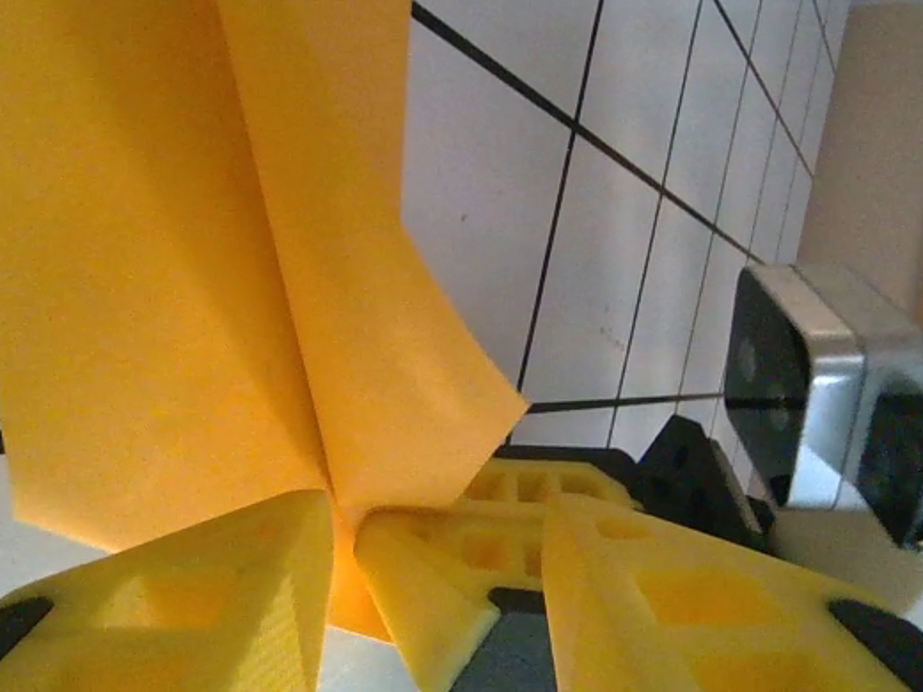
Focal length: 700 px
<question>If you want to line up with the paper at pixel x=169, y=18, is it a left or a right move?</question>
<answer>From what I can see, left.</answer>
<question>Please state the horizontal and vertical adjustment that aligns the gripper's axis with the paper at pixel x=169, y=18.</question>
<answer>You'd move 4.5 cm left and 5.8 cm up.</answer>
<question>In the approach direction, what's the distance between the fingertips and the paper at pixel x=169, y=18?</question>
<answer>5.5 cm or so.</answer>
